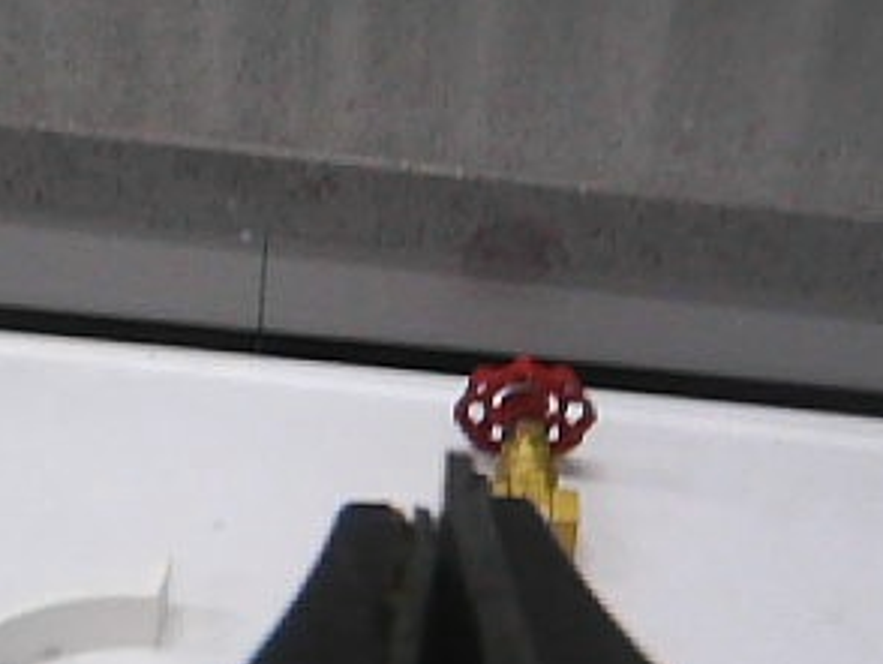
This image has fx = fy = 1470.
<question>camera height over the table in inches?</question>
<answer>12.5 inches</answer>
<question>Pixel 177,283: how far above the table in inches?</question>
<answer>1.0 inches</answer>
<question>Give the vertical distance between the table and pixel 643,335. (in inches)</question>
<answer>0.9 inches</answer>
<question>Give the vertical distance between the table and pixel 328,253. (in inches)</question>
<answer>1.9 inches</answer>
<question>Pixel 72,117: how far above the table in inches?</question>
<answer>3.7 inches</answer>
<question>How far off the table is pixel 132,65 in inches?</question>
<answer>3.7 inches</answer>
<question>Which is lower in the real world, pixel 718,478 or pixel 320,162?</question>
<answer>pixel 718,478</answer>
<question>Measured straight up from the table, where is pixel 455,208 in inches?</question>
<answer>3.0 inches</answer>
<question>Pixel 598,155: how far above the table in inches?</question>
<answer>3.7 inches</answer>
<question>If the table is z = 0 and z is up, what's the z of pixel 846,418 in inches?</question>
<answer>0.0 inches</answer>
